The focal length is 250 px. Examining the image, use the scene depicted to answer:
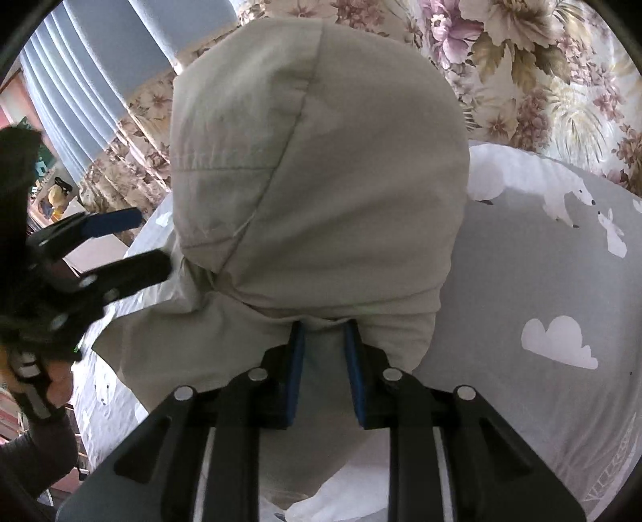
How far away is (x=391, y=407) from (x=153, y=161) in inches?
35.58

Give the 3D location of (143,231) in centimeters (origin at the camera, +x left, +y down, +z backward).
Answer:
(39.5, -7.3, -44.4)

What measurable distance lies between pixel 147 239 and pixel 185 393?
0.47 metres

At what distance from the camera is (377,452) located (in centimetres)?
12.1

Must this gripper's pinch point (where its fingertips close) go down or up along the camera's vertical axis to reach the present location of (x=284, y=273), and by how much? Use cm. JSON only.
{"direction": "up", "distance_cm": 3.3}

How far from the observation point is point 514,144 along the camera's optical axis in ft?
0.87

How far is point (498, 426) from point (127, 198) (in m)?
1.70

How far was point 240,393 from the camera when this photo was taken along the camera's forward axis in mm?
69

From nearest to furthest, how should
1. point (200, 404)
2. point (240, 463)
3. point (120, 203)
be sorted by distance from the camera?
point (240, 463), point (200, 404), point (120, 203)

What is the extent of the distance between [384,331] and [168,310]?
0.12 meters

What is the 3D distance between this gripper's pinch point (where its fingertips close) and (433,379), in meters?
0.08

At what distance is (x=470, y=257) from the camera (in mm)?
170

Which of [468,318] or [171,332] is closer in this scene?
[171,332]

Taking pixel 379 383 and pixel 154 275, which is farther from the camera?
pixel 154 275

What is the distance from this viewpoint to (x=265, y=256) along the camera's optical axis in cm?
10.0

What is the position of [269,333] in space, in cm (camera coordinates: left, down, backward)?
(2.6, 3.5, -11.9)

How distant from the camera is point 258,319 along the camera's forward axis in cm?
11.8

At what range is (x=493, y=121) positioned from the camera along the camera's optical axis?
0.787ft

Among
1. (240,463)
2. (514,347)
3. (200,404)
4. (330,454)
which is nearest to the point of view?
(240,463)

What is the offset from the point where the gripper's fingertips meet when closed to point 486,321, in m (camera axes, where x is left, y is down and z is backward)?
(-0.114, 0.004, -0.012)

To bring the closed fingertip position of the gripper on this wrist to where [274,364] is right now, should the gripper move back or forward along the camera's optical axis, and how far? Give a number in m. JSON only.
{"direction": "back", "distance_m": 0.041}

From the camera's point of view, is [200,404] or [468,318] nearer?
[200,404]

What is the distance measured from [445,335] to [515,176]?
0.19m

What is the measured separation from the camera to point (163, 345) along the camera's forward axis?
11.5cm

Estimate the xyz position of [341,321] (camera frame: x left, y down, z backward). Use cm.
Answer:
(-1.0, 2.8, -11.7)

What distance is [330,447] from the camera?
0.10m

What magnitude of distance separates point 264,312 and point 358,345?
5.0cm
